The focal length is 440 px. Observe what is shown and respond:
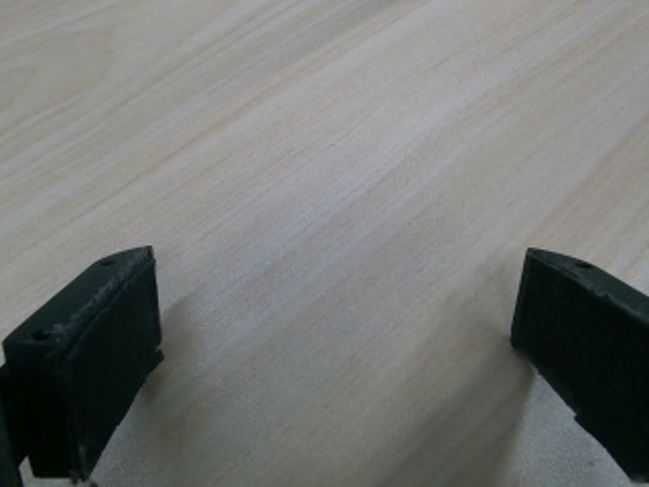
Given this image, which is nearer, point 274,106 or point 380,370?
point 380,370

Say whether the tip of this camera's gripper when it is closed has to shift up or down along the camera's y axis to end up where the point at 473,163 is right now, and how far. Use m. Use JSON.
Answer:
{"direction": "up", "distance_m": 0.031}

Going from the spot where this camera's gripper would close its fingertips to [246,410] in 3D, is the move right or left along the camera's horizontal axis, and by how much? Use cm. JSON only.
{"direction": "left", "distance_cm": 2.0}

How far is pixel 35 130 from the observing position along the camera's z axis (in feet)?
0.428

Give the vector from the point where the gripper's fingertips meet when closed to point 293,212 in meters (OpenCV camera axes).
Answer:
(-0.012, -0.016, 0.008)

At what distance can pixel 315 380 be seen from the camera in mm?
101

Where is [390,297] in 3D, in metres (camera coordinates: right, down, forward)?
(0.016, 0.013, 0.112)

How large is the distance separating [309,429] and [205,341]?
0.031m

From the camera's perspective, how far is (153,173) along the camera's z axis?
12.5 centimetres

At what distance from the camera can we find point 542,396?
0.100 m

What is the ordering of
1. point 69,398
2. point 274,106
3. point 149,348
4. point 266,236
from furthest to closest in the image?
point 274,106
point 266,236
point 149,348
point 69,398

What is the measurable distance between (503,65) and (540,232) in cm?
6.5

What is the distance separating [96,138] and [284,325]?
83 mm

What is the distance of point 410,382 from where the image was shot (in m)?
0.103

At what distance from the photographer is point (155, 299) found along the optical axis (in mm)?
87

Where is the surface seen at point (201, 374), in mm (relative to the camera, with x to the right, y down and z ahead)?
(-29, 30, 101)

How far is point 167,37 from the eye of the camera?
152mm

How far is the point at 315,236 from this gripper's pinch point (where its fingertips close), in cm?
1.2

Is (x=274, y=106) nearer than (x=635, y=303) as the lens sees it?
No

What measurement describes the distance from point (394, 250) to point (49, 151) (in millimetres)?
106

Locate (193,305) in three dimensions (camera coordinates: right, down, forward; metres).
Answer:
(-0.033, 0.015, 0.108)

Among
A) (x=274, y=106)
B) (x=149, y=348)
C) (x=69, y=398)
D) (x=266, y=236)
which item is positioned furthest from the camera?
(x=274, y=106)

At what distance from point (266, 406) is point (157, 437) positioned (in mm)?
25

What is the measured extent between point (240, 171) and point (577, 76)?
0.384 feet

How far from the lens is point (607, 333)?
73mm

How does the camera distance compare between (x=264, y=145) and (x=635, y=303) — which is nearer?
(x=635, y=303)

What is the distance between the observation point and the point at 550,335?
0.085 metres
